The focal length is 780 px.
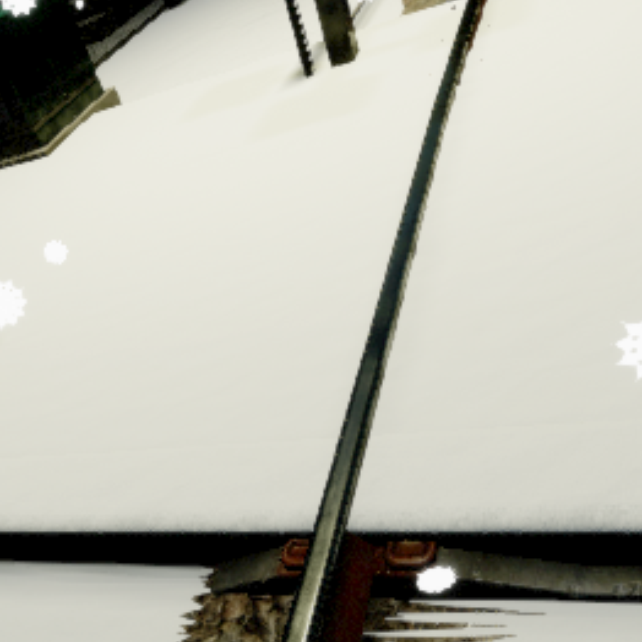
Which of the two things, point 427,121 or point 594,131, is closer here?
point 594,131

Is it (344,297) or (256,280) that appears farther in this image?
(256,280)

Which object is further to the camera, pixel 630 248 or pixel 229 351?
pixel 229 351

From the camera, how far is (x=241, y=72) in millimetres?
6999

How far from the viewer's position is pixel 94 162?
6.19 m

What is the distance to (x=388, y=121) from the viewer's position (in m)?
4.82

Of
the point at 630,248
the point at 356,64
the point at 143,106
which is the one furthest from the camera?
the point at 143,106

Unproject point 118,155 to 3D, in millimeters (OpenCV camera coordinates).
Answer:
(-1553, -1201, 6123)

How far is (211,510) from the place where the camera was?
2294 mm

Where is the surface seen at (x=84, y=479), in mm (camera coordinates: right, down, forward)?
(-828, 550, 2607)

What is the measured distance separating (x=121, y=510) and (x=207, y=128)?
404cm

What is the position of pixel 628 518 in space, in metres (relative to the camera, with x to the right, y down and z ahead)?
(0.71, 0.48, 1.90)

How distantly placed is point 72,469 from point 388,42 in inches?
178

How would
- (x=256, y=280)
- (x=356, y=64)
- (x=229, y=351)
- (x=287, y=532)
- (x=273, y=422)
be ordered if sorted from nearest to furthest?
(x=287, y=532), (x=273, y=422), (x=229, y=351), (x=256, y=280), (x=356, y=64)

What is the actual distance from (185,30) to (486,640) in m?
9.92

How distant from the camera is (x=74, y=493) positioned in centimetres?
255

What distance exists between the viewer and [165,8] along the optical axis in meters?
12.6

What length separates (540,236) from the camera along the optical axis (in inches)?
125

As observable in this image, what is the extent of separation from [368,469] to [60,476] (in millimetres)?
1143

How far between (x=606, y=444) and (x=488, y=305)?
894 mm

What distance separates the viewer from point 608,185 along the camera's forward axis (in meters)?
3.38

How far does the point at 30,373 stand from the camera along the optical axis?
3.51 meters

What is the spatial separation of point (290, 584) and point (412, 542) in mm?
369
